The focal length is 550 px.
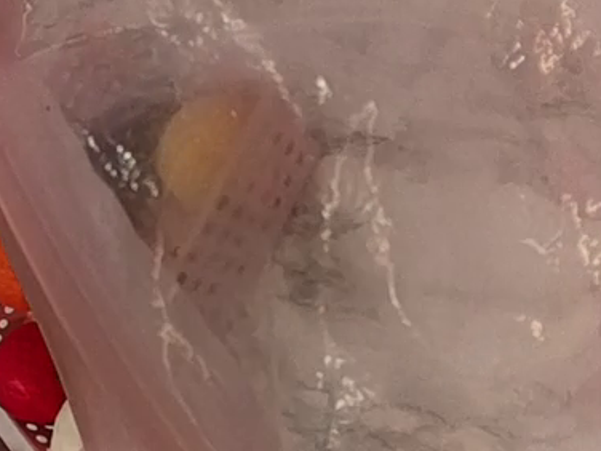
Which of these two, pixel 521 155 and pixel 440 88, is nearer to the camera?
pixel 521 155

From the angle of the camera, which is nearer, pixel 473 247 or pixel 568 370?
pixel 568 370

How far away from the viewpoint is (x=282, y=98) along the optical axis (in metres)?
0.361

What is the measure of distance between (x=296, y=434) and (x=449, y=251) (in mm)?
135

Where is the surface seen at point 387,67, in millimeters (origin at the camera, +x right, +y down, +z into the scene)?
(56, -100, 341)

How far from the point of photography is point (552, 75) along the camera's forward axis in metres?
0.291

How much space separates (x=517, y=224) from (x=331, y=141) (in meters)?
0.126

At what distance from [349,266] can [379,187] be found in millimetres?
49

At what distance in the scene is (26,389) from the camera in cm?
32.6

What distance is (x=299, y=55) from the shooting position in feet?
1.223

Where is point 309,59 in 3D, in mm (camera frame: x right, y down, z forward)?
(7, -113, 368)

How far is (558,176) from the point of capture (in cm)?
27.7

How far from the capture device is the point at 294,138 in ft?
1.123

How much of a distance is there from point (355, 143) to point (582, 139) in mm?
136

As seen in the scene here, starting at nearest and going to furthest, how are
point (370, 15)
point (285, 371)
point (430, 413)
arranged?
point (430, 413)
point (285, 371)
point (370, 15)

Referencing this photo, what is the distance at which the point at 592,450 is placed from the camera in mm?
232

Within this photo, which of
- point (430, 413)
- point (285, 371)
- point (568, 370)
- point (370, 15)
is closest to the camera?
point (568, 370)

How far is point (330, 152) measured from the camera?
34.3 centimetres

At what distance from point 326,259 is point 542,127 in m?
0.147

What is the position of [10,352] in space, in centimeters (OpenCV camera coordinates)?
(-19.9, 8.5, 33.6)

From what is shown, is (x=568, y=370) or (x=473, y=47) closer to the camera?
(x=568, y=370)

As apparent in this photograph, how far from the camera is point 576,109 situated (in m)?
0.281

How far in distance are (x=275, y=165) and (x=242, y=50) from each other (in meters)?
0.108
